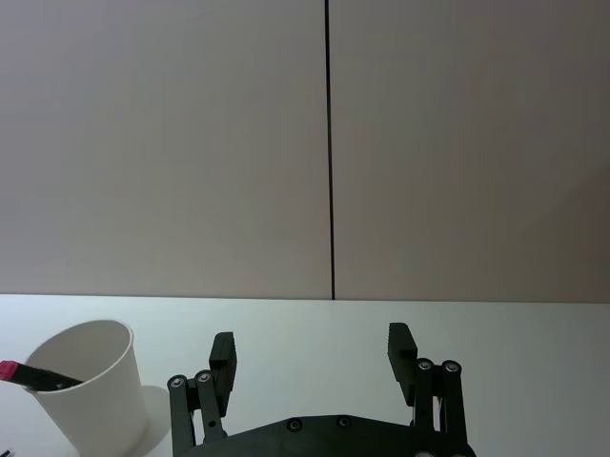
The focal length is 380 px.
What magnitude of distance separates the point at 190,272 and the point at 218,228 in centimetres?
9.4

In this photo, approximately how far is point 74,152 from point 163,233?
0.15m

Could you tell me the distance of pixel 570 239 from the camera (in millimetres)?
476

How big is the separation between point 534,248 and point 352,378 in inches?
11.51

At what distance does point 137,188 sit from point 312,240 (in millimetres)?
247

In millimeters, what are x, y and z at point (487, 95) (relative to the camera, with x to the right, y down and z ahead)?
(201, -145, 406)

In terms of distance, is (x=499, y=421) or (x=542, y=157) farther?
(x=542, y=157)

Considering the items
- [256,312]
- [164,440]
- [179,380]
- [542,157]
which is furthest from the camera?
[256,312]

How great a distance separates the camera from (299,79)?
0.42m

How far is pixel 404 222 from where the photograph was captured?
1.607 ft

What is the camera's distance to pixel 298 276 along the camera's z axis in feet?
1.80

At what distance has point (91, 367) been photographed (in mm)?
364

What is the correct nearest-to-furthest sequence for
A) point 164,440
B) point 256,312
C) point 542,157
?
point 164,440 → point 542,157 → point 256,312

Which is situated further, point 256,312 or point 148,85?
point 256,312

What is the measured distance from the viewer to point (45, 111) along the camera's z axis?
46.6cm

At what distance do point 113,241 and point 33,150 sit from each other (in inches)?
6.15

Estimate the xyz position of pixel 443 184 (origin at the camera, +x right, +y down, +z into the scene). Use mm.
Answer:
(172, -55, 459)

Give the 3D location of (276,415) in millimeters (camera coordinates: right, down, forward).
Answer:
(-28, 198, 395)

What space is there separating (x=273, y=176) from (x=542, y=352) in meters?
0.39

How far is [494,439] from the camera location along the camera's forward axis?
1.196ft

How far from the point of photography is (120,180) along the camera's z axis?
50.2 centimetres

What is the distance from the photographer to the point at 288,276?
55.0 centimetres

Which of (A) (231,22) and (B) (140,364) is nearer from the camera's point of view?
(A) (231,22)
